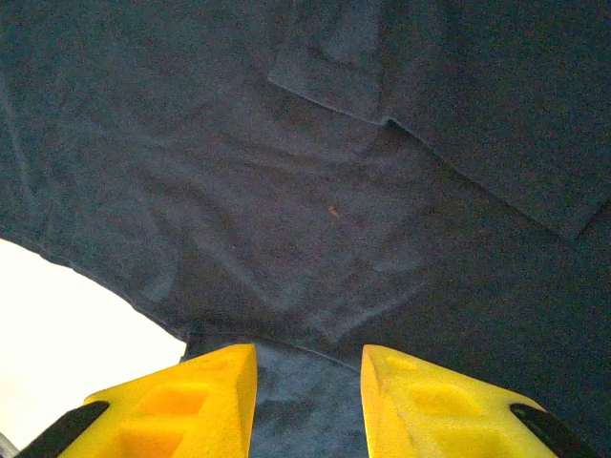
**Question:** Please determine whether the spot at [46, 199] is closer to the camera than the spot at [482, 106]. (yes/no)
**Answer:** no

**Question:** I'm checking: the spot at [466, 175] further than 410mm from the camera? (yes/no)
**Answer:** no

**Question:** Find the distance between the spot at [574, 353] and the camera. Tell me briefly.
**Answer:** Roughly 160mm from the viewpoint.

